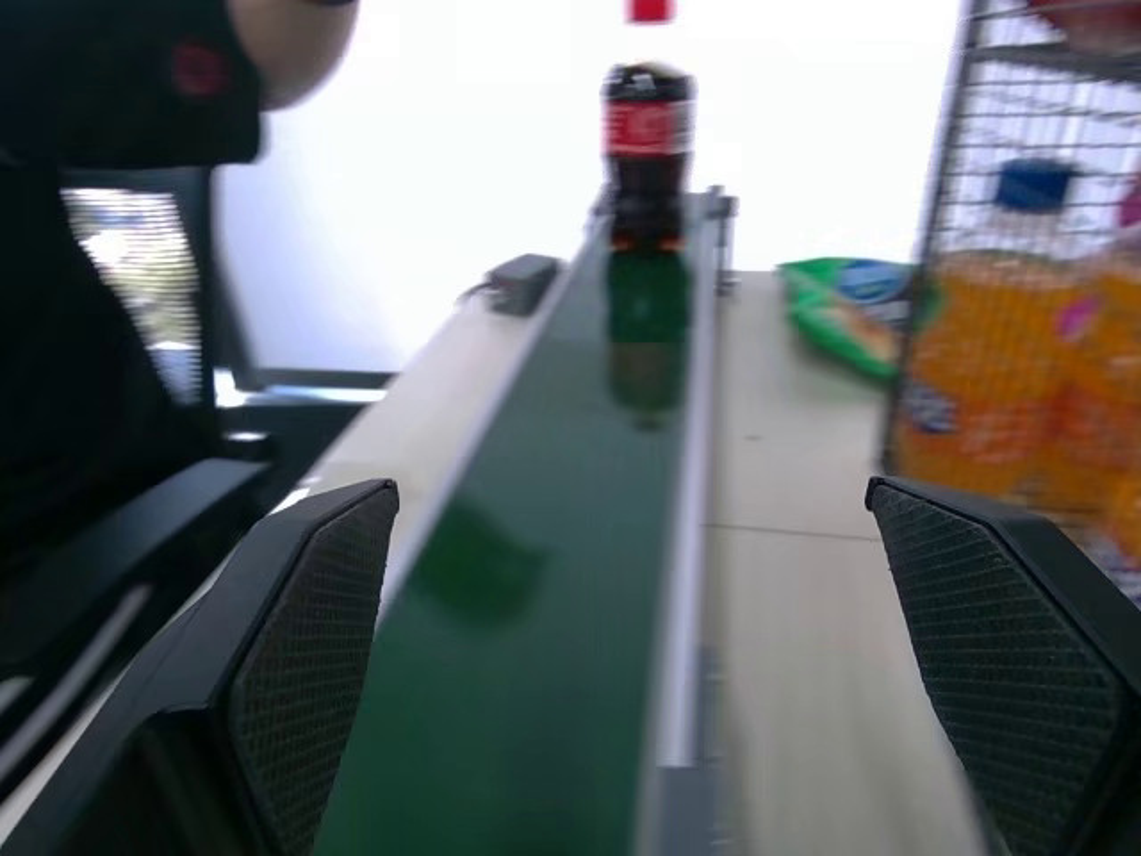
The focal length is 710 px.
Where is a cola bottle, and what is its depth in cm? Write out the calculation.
Location: (648, 97)
Edges: (648, 63), (648, 248)
Size in pixels = 248 - 63 = 185 px
Actual size: about 12.2 cm
Depth = focal length * actual size / size in pixels = 710 * 12.2 / 185 = 46.8 cm
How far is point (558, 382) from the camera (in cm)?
32.5
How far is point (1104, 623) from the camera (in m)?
0.063
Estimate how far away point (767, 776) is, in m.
0.227
